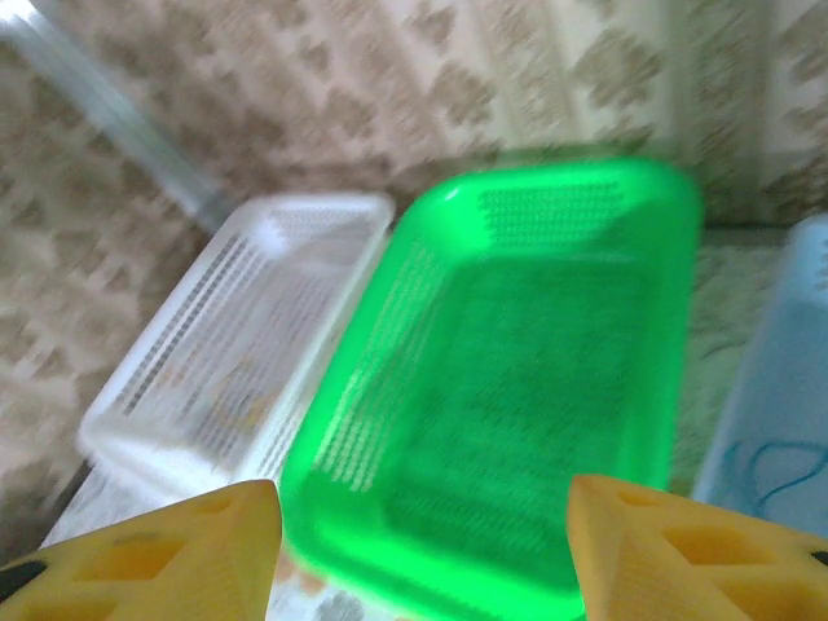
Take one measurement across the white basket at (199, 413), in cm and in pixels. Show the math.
Real size ≈ 35.6 cm
Opposite edges: (157, 497), (297, 196)
Apparent size = √((297 - 157)² + (497 - 196)²) = 332 px
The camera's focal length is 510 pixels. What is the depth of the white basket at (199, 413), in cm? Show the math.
Distance = focal length · real size / apparent size = 510 · 35.6 / 332 = 54.7 cm
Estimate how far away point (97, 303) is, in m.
0.71
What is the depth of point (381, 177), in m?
0.63
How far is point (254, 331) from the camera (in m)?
0.65
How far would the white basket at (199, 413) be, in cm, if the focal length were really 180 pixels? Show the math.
Distance = focal length · real size / apparent size = 180 · 35.6 / 332 = 19.3 cm
